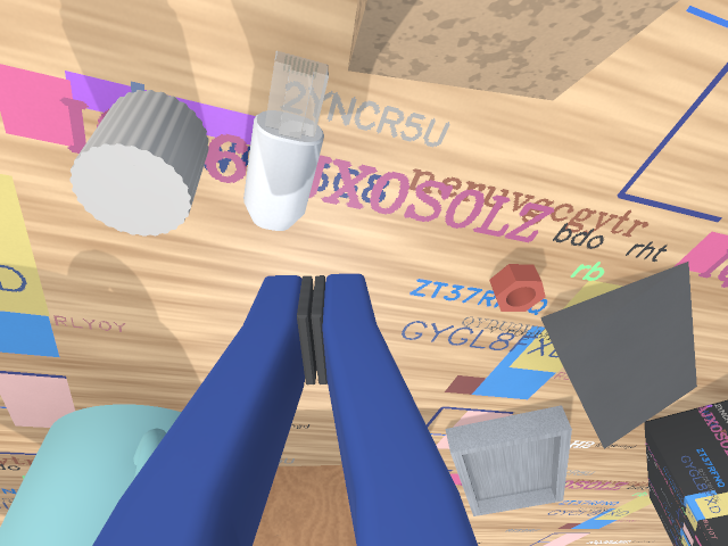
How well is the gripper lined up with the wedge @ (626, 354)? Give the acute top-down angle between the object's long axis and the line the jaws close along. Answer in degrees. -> 60
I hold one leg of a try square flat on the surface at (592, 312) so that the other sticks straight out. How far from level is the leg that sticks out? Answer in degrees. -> 0
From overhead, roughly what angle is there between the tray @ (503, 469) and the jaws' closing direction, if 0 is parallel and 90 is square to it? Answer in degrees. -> 75
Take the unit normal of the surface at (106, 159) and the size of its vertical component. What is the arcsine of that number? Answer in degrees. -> 90
